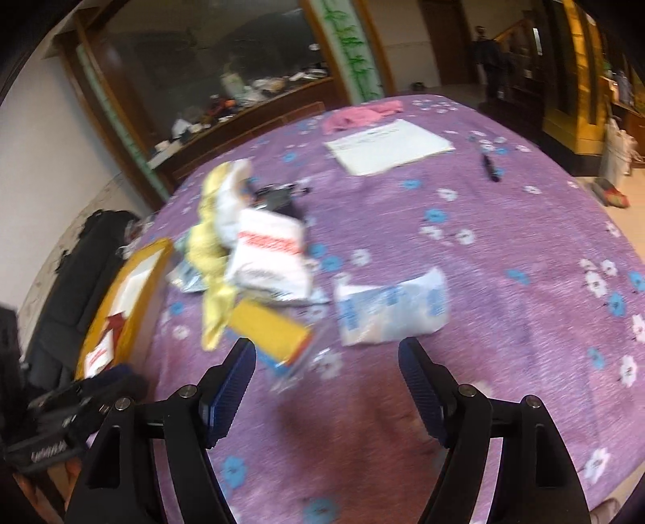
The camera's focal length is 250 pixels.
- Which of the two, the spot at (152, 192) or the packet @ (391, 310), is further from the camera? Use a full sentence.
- Of the two, the spot at (152, 192) and the packet @ (391, 310), the farther is the spot at (152, 192).
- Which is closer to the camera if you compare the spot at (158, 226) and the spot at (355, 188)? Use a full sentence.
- Between the spot at (158, 226) and the spot at (355, 188), the one that comes first in depth is the spot at (355, 188).
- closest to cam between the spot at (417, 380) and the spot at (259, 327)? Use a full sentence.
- Looking at the spot at (417, 380) and the spot at (259, 327), what sits nearer the lens is the spot at (417, 380).
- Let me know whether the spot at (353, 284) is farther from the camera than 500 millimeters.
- No
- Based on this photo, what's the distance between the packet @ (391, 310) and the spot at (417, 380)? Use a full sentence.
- The direct distance between the packet @ (391, 310) and the spot at (417, 380) works out to 94 millimeters.
